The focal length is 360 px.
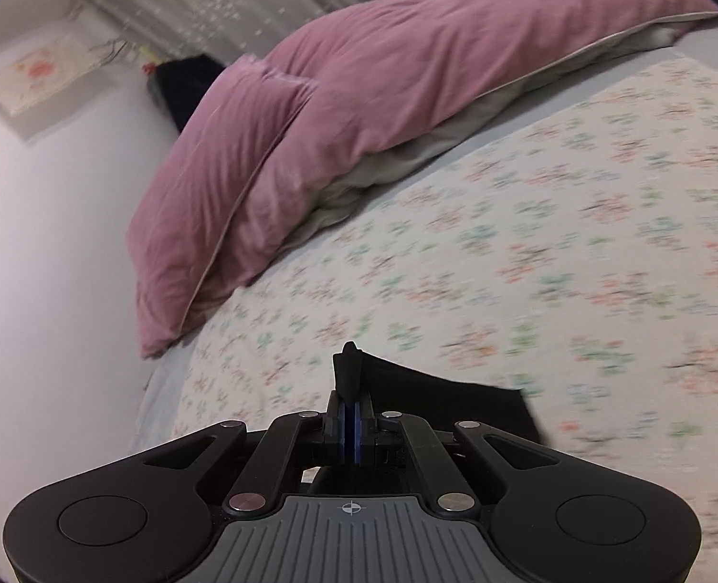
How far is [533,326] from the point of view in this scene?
0.279 metres

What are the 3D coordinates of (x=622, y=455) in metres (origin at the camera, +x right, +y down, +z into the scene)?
(0.175, 0.105, 0.168)

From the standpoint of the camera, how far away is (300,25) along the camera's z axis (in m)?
1.544

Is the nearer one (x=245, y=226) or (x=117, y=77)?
(x=245, y=226)

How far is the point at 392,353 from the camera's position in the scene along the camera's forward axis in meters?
0.374

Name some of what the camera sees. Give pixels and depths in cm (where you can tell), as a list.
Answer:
- pants (448, 402)
- white wall (42, 269)
- floral sheet (520, 250): 33.7 cm
- pink duvet (353, 102): 53.2 cm

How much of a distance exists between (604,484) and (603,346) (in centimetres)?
22.2

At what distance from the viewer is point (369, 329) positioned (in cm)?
42.2

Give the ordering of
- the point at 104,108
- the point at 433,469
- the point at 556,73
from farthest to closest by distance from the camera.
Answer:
the point at 104,108
the point at 556,73
the point at 433,469

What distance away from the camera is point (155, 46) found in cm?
161.8

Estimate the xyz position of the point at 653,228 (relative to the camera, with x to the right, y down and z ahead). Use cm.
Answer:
(27.0, -6.4, 24.0)

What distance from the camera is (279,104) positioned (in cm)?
57.8

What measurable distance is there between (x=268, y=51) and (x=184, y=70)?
0.551 meters

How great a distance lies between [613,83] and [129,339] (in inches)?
59.63

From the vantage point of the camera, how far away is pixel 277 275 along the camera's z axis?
2.238ft

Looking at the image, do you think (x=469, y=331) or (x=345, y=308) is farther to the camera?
(x=345, y=308)

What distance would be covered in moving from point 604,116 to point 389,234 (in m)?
0.366

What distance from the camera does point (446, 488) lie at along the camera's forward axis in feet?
0.191
